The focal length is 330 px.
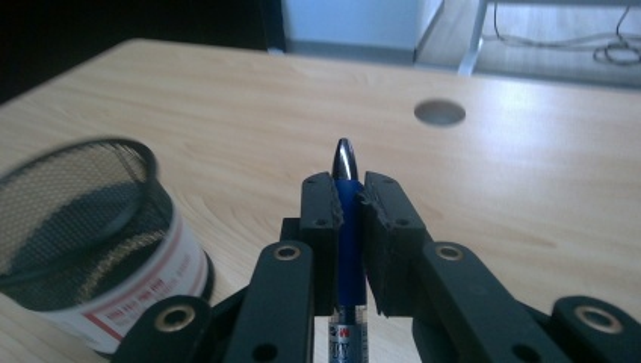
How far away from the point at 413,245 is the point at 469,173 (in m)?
0.216

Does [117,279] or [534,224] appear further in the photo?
[534,224]

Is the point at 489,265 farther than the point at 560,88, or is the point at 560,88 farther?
the point at 560,88

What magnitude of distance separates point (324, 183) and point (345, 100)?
0.933 feet

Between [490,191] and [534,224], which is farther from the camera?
[490,191]

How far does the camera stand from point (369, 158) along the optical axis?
29.4 centimetres

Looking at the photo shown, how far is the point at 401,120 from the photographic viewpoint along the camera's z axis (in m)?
0.328

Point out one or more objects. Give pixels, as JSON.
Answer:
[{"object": "blue pen", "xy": [346, 220]}]

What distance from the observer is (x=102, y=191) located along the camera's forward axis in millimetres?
179

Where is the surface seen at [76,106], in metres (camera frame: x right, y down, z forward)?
(-0.324, -0.101, 0.434)

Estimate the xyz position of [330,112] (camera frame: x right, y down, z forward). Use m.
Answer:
(0.012, -0.075, 0.352)

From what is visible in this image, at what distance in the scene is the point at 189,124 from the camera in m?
0.369

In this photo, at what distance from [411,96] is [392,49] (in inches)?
59.95

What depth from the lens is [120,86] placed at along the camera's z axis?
0.461 m

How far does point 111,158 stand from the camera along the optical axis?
0.178m

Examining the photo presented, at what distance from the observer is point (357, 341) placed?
0.088 meters

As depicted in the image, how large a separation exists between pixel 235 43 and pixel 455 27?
1.317m

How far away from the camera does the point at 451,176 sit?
0.266m
